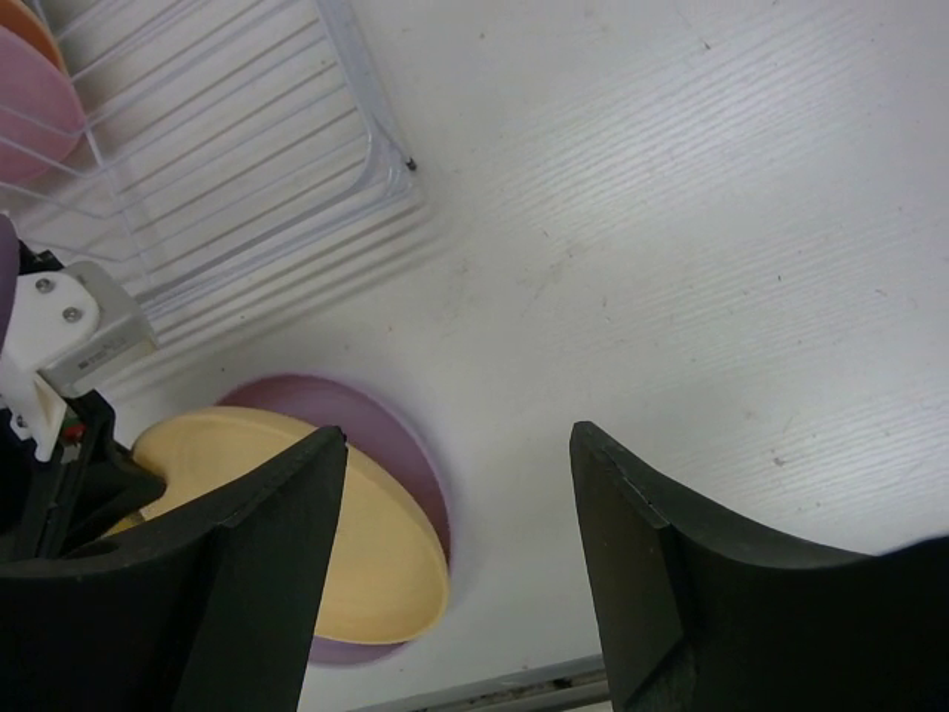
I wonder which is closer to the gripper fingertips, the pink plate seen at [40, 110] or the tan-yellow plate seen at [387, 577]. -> tan-yellow plate
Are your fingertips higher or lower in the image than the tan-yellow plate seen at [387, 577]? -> Higher
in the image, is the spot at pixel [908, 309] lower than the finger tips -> No
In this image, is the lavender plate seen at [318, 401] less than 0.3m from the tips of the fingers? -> Yes
